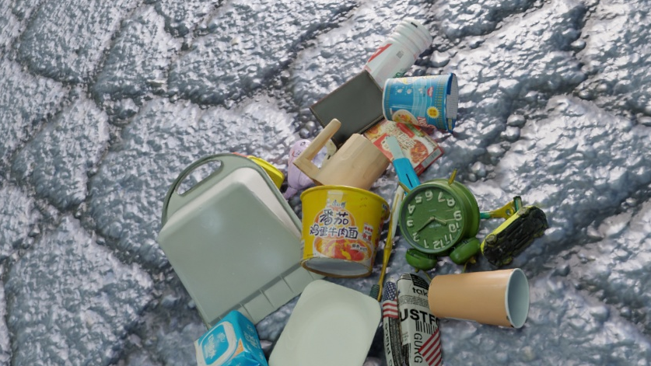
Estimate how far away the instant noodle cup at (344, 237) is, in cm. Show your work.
Edge pixels: (344, 186), (344, 278)
Physical size ≈ 13.9 cm
Size in the image = 278 - 186 = 92 px
Focal length ≈ 710 px
Distance = focal length · physical size / size in the image = 710 · 13.9 / 92 = 107.3 cm
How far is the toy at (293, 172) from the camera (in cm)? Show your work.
Edge pixels: (299, 139), (292, 197)
Physical size ≈ 10.3 cm
Size in the image = √((299 - 292)² + (197 - 139)²) = 58 px
Distance = focal length · physical size / size in the image = 710 · 10.3 / 58 = 126.1 cm
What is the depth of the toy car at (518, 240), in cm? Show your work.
Edge pixels: (487, 259), (543, 211)
Physical size ≈ 10.5 cm
Size in the image = √((543 - 487)² + (259 - 211)²) = 74 px
Distance = focal length · physical size / size in the image = 710 · 10.5 / 74 = 100.7 cm
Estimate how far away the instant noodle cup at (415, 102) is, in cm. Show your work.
Edge pixels: (382, 102), (458, 102)
Physical size ≈ 12.4 cm
Size in the image = 458 - 382 = 76 px
Distance = focal length · physical size / size in the image = 710 · 12.4 / 76 = 115.8 cm
